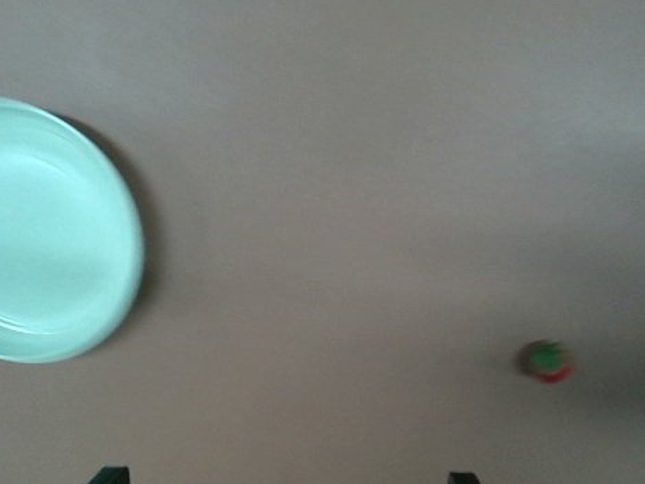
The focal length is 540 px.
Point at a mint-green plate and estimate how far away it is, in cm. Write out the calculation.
Location: (11, 237)
Edge pixels: (9, 100), (9, 359)
Apparent span = 359 - 100 = 259 px
Physical span ≈ 19.9 cm
Depth = focal length × physical span / apparent span = 540 × 19.9 / 259 = 41.5 cm
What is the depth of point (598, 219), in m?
0.412
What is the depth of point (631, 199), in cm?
40.8
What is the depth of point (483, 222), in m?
0.415
